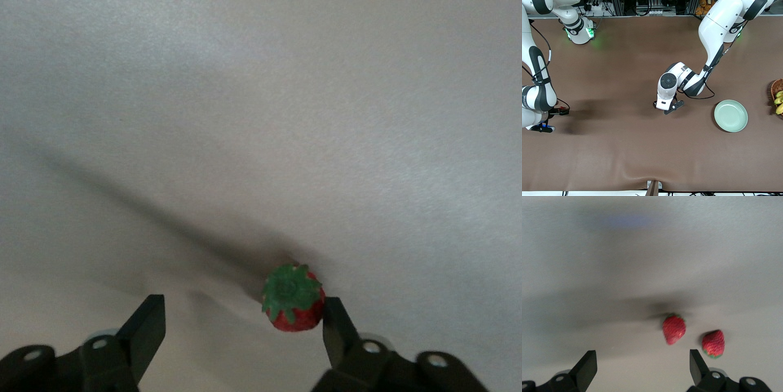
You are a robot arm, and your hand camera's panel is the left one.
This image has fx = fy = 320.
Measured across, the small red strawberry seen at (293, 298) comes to 3.0 cm.
